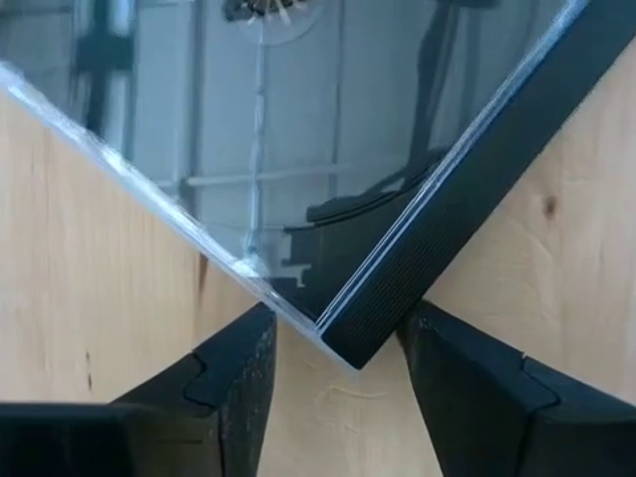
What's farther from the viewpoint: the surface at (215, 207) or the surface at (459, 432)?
the surface at (215, 207)
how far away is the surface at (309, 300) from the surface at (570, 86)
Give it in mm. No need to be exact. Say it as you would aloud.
seventy-two millimetres
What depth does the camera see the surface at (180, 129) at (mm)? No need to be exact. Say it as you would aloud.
one hundred six millimetres
